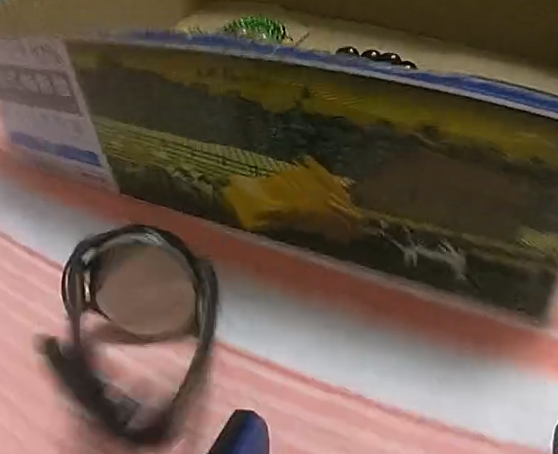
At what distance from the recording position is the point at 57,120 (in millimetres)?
221

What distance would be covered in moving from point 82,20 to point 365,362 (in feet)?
0.820

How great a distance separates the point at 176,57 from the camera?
161 mm

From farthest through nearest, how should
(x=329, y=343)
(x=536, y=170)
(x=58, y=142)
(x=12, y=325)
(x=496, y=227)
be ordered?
(x=58, y=142) → (x=12, y=325) → (x=329, y=343) → (x=496, y=227) → (x=536, y=170)

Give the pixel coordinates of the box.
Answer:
(334,131)

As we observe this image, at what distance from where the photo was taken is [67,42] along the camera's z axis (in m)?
0.181

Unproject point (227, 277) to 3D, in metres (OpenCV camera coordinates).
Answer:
(-0.019, 0.018, 0.194)

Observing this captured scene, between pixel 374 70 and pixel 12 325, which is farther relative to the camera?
pixel 12 325

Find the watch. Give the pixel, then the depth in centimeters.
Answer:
(137, 328), 17.3 centimeters

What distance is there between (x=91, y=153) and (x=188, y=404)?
124 millimetres

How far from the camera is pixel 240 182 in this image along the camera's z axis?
189mm

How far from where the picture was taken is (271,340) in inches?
6.79

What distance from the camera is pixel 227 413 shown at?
15.6cm

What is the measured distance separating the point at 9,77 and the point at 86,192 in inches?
2.68

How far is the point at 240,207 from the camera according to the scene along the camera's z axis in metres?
0.199

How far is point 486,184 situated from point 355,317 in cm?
6.4

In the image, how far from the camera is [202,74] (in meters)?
0.161

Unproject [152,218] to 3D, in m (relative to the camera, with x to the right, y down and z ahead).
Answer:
(-0.055, -0.004, 0.222)

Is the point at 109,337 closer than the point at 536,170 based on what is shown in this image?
No
